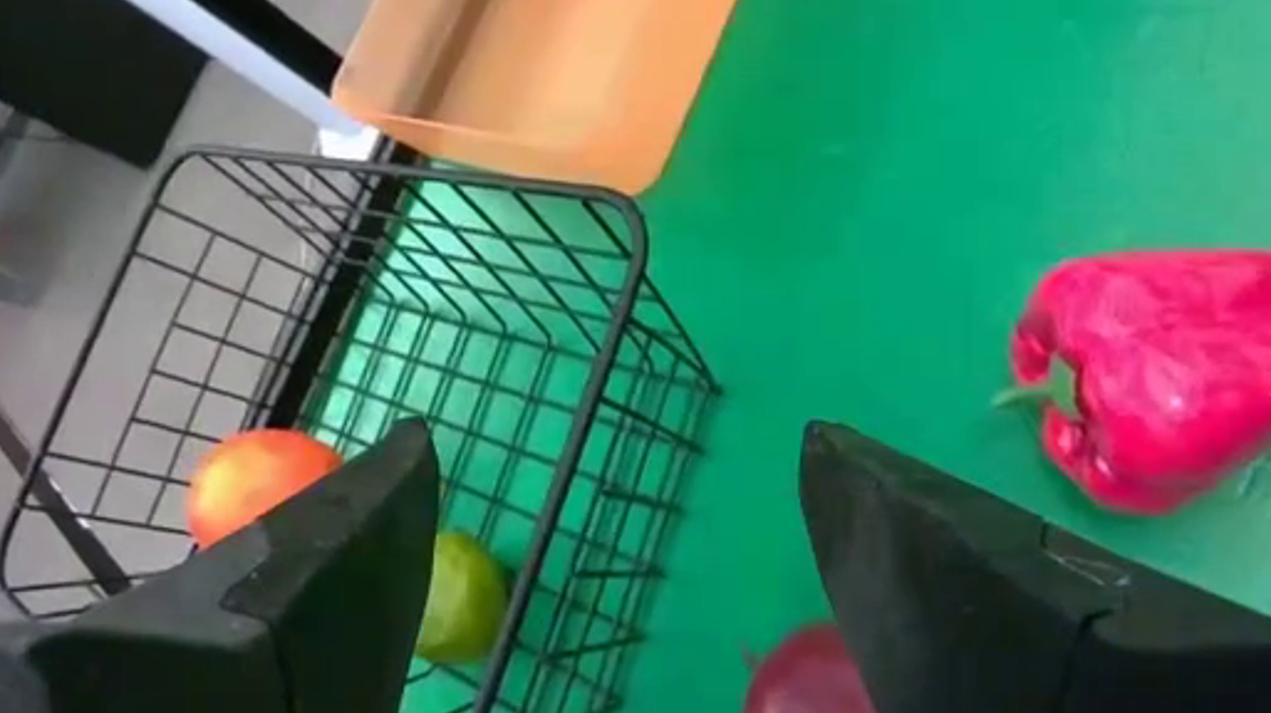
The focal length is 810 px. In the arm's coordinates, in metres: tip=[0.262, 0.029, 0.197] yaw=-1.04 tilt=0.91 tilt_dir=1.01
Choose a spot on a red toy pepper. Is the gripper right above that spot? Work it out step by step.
Red toy pepper: at (1173, 342)
Going straight down, the gripper lands at: (891, 587)
Gap right in the image ~ 0.088 m
Gap up in the image ~ 0.048 m
Image right, in the arm's axes = (cos(yaw), sin(yaw)) = (cos(-1.04), sin(-1.04)) = (0.506, -0.862)
Image up, in the arm's axes = (-sin(yaw), cos(yaw)) = (0.862, 0.506)
Move = gap right * image right + gap up * image up = 0.088 * (0.506, -0.862) + 0.048 * (0.862, 0.506) = (0.086, -0.052) m
Target = tip + move = (0.262, 0.029) + (0.086, -0.052) = (0.348, -0.023) m
Distance to move = sqrt(0.086**2 + (-0.052)**2) = 0.100 m
Lined up (within 0.02 m)? 0.100 >= 0.02, so no
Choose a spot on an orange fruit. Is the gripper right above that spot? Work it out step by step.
Orange fruit: at (263, 464)
Going straight down, the gripper lands at: (891, 587)
Gap right in the image ~ -0.256 m
Gap up in the image ~ 0.063 m
Image right, in the arm's axes = (cos(yaw), sin(yaw)) = (cos(-1.04), sin(-1.04)) = (0.506, -0.862)
Image up, in the arm's axes = (-sin(yaw), cos(yaw)) = (0.862, 0.506)
Move = gap right * image right + gap up * image up = -0.256 * (0.506, -0.862) + 0.063 * (0.862, 0.506) = (-0.075, 0.253) m
Target = tip + move = (0.262, 0.029) + (-0.075, 0.253) = (0.187, 0.282) m
Distance to move = sqrt((-0.075)**2 + 0.253**2) = 0.264 m
Lined up (within 0.02 m)? 0.264 >= 0.02, so no
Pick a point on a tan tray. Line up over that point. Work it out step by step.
Tan tray: at (533, 45)
Going straight down, the gripper lands at: (891, 587)
Gap right in the image ~ -0.141 m
Gap up in the image ~ 0.302 m
Image right, in the arm's axes = (cos(yaw), sin(yaw)) = (cos(-1.04), sin(-1.04)) = (0.506, -0.862)
Image up, in the arm's axes = (-sin(yaw), cos(yaw)) = (0.862, 0.506)
Move = gap right * image right + gap up * image up = -0.141 * (0.506, -0.862) + 0.302 * (0.862, 0.506) = (0.189, 0.274) m
Target = tip + move = (0.262, 0.029) + (0.189, 0.274) = (0.451, 0.303) m
Distance to move = sqrt(0.189**2 + 0.274**2) = 0.333 m
Lined up before the move (within 0.02 m)? 0.333 >= 0.02, so no
